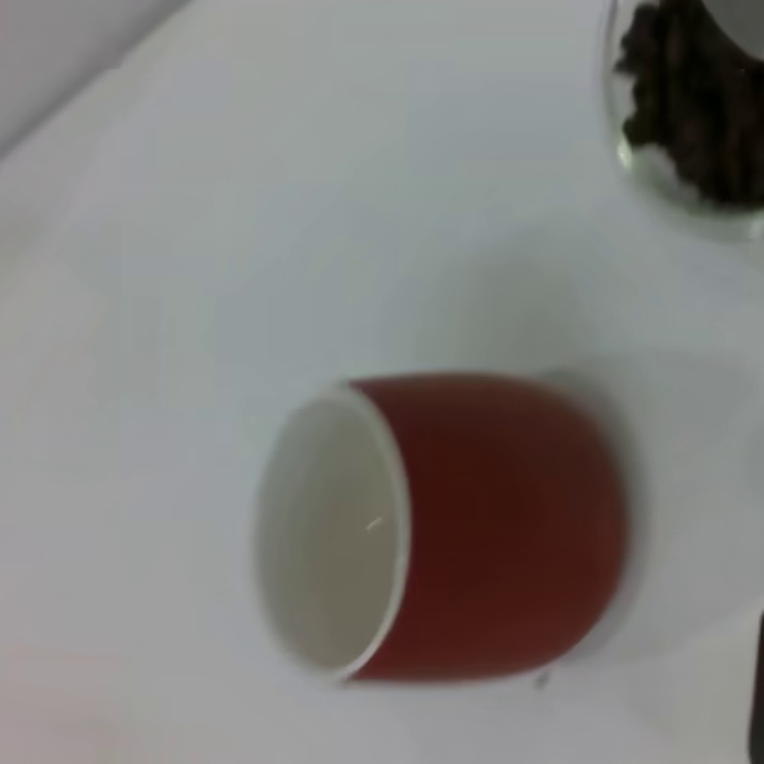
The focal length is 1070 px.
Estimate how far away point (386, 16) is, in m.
0.44
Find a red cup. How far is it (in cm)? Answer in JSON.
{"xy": [444, 522], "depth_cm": 27.5}
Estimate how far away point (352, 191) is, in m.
0.45
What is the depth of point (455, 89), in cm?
40.2
